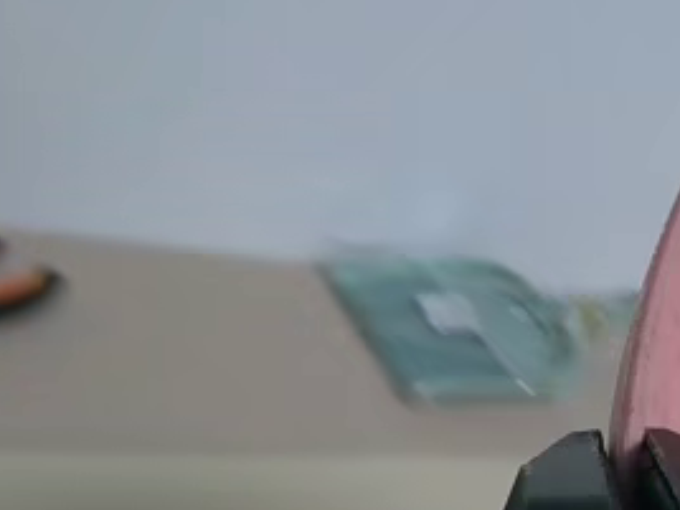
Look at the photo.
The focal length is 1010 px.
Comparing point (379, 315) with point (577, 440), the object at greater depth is point (379, 315).
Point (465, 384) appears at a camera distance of 0.544 metres.
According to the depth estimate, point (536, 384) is 0.569 metres from the camera.
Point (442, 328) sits 0.595 metres from the camera.
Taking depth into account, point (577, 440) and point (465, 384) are 0.460 metres apart.
